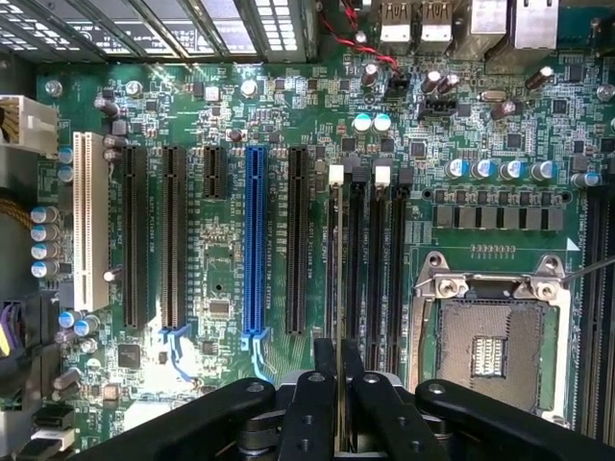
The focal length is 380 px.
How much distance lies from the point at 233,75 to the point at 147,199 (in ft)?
0.25

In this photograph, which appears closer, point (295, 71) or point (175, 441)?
point (175, 441)

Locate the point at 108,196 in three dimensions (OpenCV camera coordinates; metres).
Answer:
(-0.100, -0.019, 0.190)

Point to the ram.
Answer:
(339, 288)

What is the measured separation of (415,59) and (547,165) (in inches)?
3.11

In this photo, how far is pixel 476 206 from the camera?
0.18m

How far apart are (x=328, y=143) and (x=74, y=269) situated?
136mm

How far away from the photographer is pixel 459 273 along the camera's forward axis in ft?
0.60

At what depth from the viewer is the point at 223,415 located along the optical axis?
8.8 centimetres

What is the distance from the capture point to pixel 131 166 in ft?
0.59

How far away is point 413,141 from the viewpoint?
18.3 centimetres

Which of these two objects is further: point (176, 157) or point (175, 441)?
point (176, 157)

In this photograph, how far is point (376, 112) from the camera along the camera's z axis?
0.18 m

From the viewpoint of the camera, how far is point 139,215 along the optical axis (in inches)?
7.40

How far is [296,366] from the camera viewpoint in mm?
192

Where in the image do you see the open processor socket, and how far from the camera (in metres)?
(490, 341), 0.184 metres

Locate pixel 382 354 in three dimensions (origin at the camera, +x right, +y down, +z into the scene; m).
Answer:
(0.038, 0.059, 0.187)

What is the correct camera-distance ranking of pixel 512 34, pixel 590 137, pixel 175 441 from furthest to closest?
pixel 590 137
pixel 512 34
pixel 175 441

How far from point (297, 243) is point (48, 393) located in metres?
0.15
